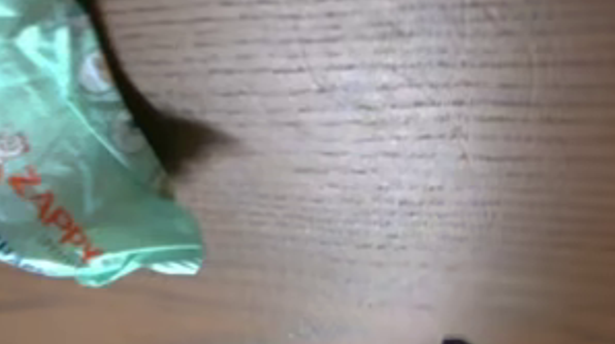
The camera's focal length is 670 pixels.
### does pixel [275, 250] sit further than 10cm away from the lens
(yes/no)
yes

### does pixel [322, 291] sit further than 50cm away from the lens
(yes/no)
no

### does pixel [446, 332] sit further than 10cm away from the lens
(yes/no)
yes

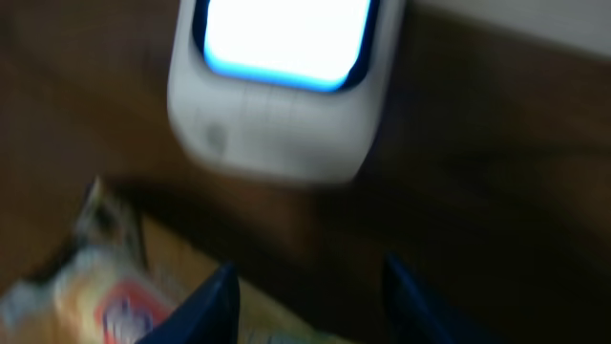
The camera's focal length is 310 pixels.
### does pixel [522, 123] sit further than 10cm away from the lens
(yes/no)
yes

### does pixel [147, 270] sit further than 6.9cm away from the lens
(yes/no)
yes

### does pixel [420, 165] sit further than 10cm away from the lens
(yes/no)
yes

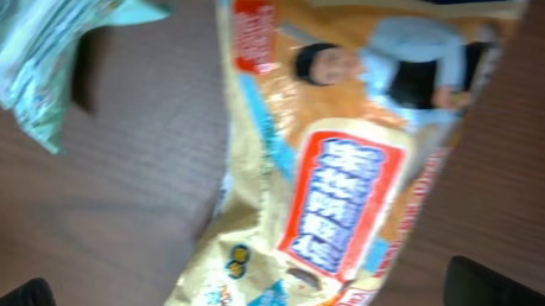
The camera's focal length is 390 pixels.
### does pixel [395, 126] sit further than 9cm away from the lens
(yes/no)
yes

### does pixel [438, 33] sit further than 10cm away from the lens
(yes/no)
yes

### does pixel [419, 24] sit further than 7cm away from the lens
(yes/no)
yes

